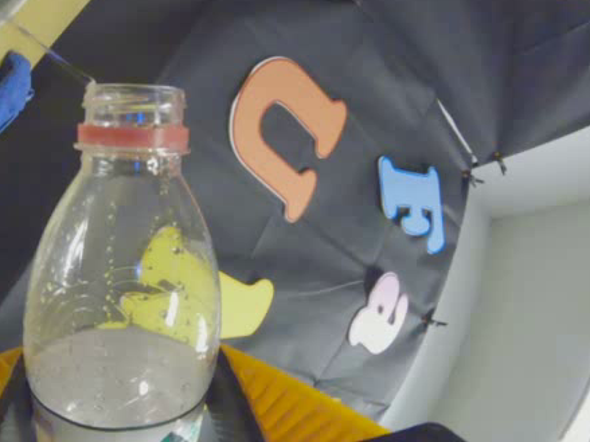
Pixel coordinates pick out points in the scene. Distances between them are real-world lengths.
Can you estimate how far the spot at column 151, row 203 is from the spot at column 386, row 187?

1.167 metres

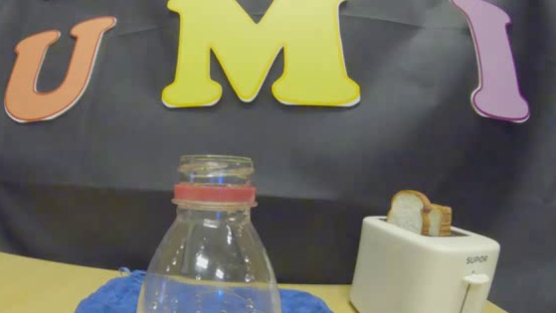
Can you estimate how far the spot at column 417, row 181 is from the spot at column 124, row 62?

0.615 metres

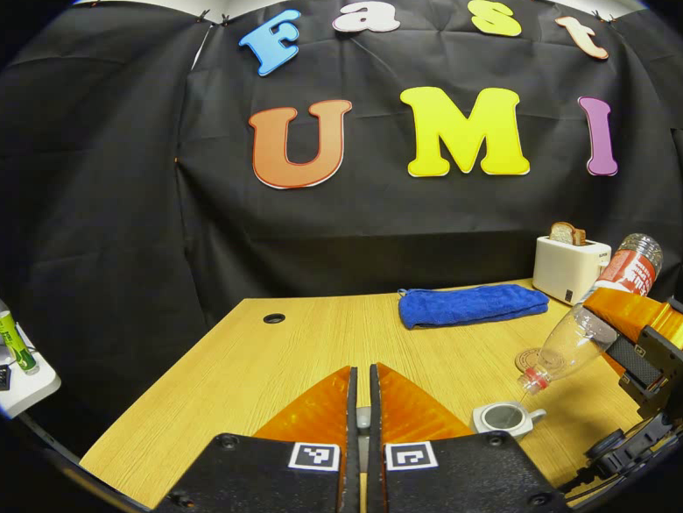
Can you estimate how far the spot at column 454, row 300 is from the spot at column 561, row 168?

0.542 metres

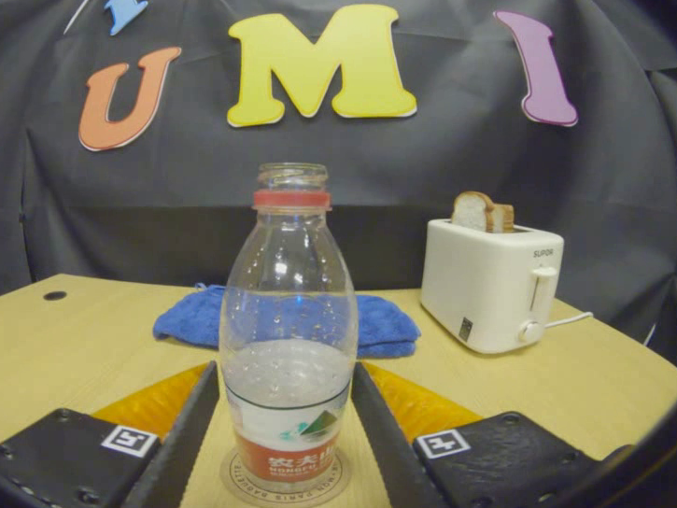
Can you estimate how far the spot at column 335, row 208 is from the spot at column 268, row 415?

0.433 metres

